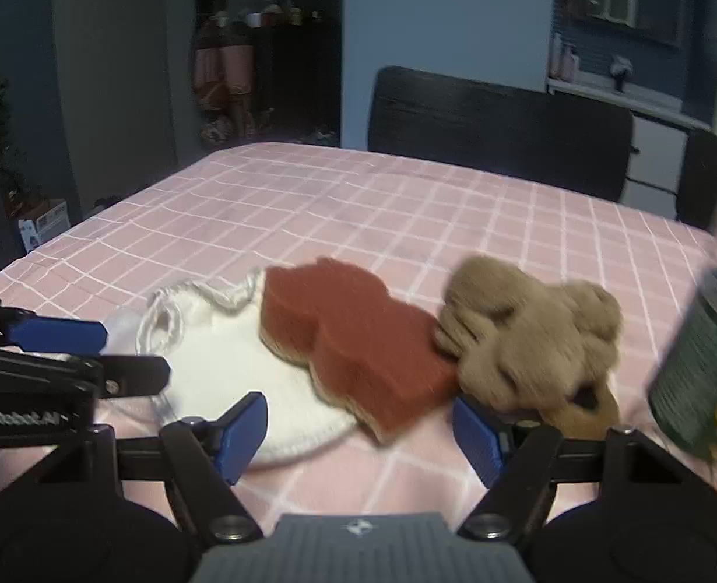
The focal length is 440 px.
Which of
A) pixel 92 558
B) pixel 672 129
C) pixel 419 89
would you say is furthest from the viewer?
pixel 672 129

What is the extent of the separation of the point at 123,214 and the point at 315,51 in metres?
2.968

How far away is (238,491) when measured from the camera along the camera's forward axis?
180mm

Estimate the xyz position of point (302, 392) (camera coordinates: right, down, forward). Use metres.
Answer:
(-0.029, 0.053, 0.224)

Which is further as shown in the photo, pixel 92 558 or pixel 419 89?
pixel 419 89

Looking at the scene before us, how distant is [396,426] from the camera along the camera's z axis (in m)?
0.195

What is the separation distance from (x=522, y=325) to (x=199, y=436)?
0.442 feet

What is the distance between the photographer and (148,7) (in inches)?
72.82

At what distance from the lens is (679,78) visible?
1.581 meters

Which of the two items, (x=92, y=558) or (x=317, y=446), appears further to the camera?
(x=317, y=446)

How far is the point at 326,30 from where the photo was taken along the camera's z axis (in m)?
2.936

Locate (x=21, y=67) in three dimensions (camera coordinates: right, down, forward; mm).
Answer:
(-1512, -1011, 1330)

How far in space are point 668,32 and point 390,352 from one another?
2401 mm

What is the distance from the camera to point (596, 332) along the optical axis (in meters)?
0.199

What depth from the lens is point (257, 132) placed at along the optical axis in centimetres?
267.4

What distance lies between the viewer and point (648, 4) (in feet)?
4.842

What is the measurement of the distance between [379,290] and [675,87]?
2343 mm

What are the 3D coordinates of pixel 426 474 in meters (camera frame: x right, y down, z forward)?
(0.032, 0.085, 0.190)

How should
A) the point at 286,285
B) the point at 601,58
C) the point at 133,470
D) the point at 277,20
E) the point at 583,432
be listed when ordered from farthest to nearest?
the point at 277,20 → the point at 601,58 → the point at 286,285 → the point at 583,432 → the point at 133,470

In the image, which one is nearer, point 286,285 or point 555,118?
point 286,285

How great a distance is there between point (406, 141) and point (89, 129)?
6.455 ft

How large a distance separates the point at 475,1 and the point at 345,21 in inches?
23.01

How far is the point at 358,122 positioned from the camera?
1.918 metres
